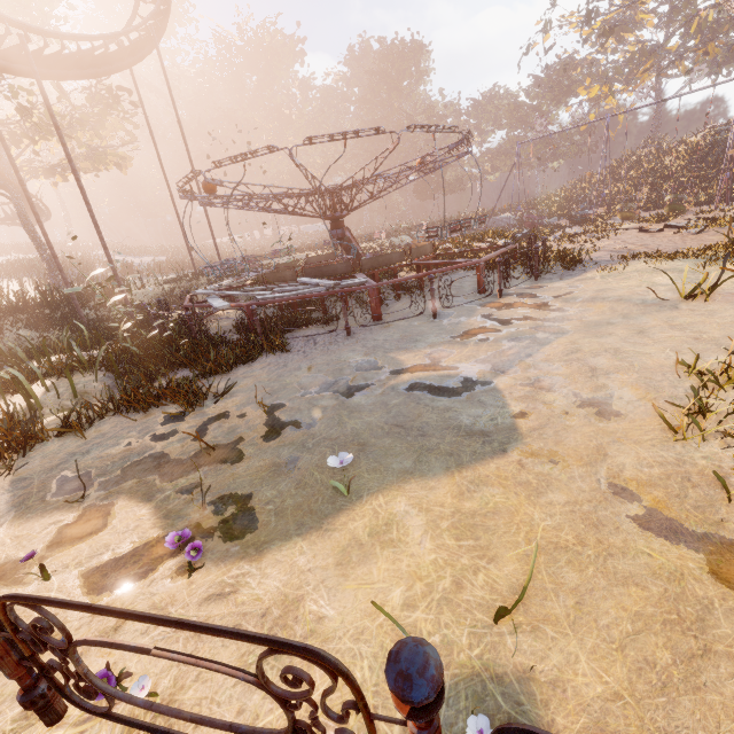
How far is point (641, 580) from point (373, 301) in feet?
23.9

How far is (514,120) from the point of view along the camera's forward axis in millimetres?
55719

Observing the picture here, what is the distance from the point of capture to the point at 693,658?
1720mm

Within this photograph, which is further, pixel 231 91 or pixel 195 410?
pixel 231 91

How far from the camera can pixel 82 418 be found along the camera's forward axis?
5.63 meters

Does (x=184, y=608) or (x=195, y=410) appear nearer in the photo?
(x=184, y=608)

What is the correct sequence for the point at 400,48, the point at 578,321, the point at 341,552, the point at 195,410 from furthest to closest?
the point at 400,48 → the point at 578,321 → the point at 195,410 → the point at 341,552

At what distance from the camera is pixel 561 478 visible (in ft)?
9.85

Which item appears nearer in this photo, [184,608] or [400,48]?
[184,608]

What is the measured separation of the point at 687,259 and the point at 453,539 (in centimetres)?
1002

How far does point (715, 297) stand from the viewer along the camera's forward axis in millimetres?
6141

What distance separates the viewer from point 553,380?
4602 millimetres

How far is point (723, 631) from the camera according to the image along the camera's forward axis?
181 centimetres

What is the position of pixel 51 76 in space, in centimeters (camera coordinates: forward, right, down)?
(1366, -1176, -1082)

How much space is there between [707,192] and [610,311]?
26432mm

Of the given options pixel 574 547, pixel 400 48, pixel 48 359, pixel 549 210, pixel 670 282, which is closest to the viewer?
pixel 574 547

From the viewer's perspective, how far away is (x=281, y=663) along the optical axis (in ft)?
6.55

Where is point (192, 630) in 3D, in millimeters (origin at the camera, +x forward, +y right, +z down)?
(1205, -574, 864)

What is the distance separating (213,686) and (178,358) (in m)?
6.97

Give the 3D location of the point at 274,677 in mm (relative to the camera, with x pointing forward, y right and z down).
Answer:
(1936, -487, 1636)

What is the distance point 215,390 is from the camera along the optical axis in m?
6.18

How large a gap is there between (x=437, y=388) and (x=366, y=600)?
306 cm

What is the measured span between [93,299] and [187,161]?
188 ft
